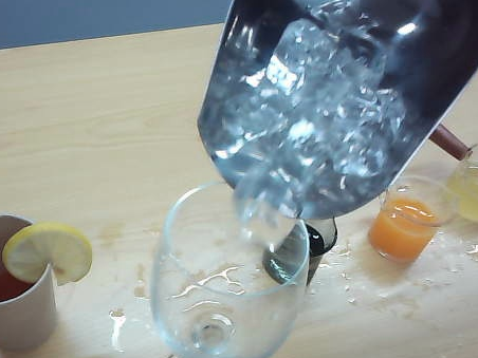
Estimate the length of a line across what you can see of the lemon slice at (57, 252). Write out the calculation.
Physical size ≈ 5.7 cm
Endpoints: (3, 249), (91, 255)
Size in pixels = √((91 − 3)² + (255 − 249)²) = 88 px
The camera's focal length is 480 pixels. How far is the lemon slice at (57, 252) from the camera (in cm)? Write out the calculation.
Depth = focal length × physical size ÷ size in pixels = 480 × 5.7 ÷ 88 = 31.1 cm
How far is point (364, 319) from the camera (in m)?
0.414
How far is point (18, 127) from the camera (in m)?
0.550
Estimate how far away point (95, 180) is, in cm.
50.4
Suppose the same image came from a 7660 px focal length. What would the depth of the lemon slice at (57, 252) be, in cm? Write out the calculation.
Depth = focal length × physical size ÷ size in pixels = 7660 × 5.7 ÷ 88 = 496.2 cm
